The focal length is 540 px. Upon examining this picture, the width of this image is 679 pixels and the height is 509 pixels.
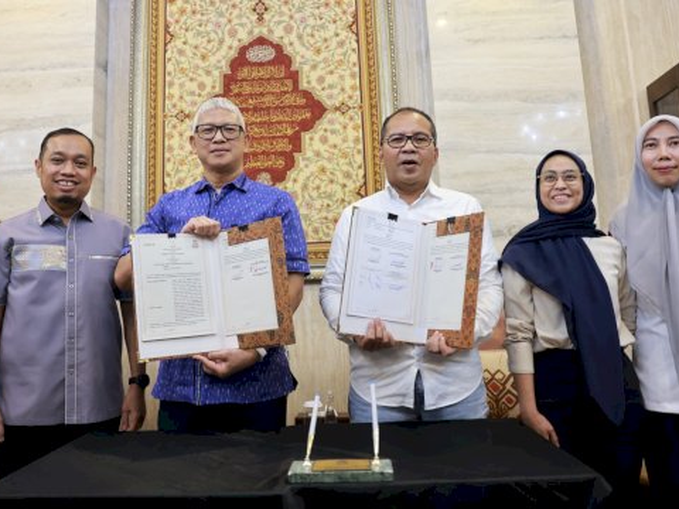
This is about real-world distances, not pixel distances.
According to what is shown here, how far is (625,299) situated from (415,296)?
2.48 ft

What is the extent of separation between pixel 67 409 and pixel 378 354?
988 millimetres

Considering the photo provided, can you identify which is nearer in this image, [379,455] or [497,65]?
[379,455]

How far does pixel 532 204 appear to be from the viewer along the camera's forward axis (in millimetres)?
2961

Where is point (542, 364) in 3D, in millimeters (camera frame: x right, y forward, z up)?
(610, 1643, -330)

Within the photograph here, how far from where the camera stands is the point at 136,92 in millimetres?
3232

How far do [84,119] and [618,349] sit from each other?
2.94 meters

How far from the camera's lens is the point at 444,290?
1440mm

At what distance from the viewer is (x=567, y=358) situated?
1.61 meters

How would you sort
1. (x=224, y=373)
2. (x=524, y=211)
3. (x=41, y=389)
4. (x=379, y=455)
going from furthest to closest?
(x=524, y=211) > (x=41, y=389) > (x=224, y=373) > (x=379, y=455)

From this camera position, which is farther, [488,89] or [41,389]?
[488,89]

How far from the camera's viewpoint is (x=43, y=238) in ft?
5.67

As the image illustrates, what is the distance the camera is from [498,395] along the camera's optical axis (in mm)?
2582

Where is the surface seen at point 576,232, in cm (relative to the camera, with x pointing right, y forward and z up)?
(75, 174, 7)

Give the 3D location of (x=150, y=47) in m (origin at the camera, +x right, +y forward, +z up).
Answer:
(-1.16, 3.28, 1.27)

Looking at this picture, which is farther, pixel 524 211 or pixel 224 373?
pixel 524 211

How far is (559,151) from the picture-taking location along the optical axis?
71.1 inches

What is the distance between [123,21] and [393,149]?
2.46 m

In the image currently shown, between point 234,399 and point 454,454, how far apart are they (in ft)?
2.26

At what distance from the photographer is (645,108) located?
123 inches

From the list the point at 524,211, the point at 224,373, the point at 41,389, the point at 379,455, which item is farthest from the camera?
the point at 524,211

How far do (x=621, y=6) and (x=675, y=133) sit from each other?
1.93 metres

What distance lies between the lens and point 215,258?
137cm
